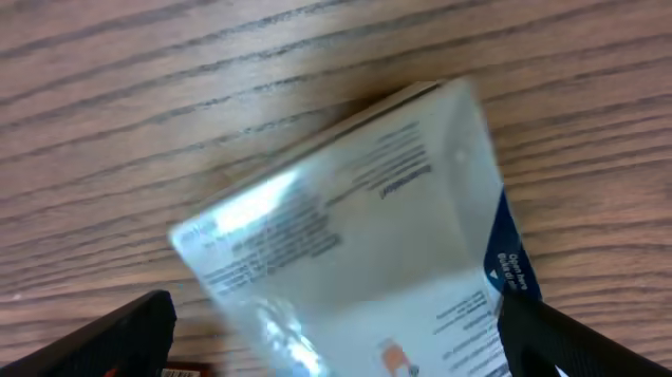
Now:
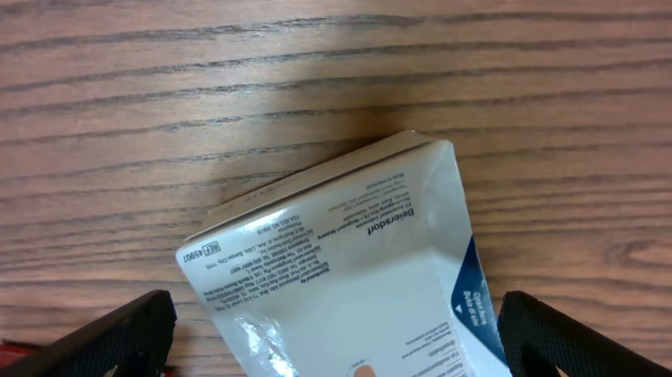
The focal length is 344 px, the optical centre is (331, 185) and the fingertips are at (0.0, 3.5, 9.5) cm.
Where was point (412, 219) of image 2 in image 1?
[430, 176]
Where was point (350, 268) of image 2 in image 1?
[364, 238]
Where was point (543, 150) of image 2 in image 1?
[576, 78]
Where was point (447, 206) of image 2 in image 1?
[470, 158]
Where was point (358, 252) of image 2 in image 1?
[372, 219]
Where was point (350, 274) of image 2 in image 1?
[365, 244]
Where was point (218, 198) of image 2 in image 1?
[219, 185]
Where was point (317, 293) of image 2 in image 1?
[329, 267]
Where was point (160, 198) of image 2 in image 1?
[162, 194]
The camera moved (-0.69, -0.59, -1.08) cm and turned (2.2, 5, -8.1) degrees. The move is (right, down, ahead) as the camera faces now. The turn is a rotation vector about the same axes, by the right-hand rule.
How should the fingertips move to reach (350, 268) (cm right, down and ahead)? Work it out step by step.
Match in image 1: (364, 238)
Lens distortion: small
Corrected for the turn = (364, 238) rotated by (-2.2, -5, 8.1) degrees = (325, 253)
Disparity in x = 325 − 350 = -25 px
Pixels from centre = 325 − 331 = -6 px
Depth = (focal length × move right − pixels from centre × move ahead) / disparity = (344 × (-0.69) − (-6) × (-1.08)) / (-25) = (-237.36 − 6.48) / (-25) = -243.84 / (-25) = 9.8 cm
Right of the camera = (x − centre x) × depth / focal length = (350 − 331) × 9.8 / 344 = 0.5 cm
Down from the camera = (y − centre y) × depth / focal length = (268 − 185) × 9.8 / 344 = 2.4 cm
Offset = (right, down, depth) − fingertips = (0.5, 2.4, 9.8) − (0.0, 3.5, 9.5) = (0.5, -1.1, 0.3) cm
Between the fingers? maybe
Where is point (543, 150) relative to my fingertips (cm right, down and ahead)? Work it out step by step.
Match in image 1: (576, 78)
Lens distortion: small
Corrected for the turn = (576, 78) rotated by (-2.2, -5, 8.1) degrees = (542, 129)
Disparity in y = 129 − 150 = -21 px
Pixels from centre = 129 − 185 = -56 px
Depth = (focal length × move down − pixels from centre × move ahead) / disparity = (344 × (-0.59) − (-56) × (-1.08)) / (-21) = (-202.96 − 60.48) / (-21) = -263.44 / (-21) = 12.5 cm
Right of the camera = (x − centre x) × depth / focal length = (543 − 331) × 12.5 / 344 = 7.7 cm
Down from the camera = (y − centre y) × depth / focal length = (150 − 185) × 12.5 / 344 = -1.3 cm
Offset = (right, down, depth) − fingertips = (7.7, -1.3, 12.5) − (0.0, 3.5, 9.5) = (7.7, -4.8, 3.0) cm
Between the fingers? no
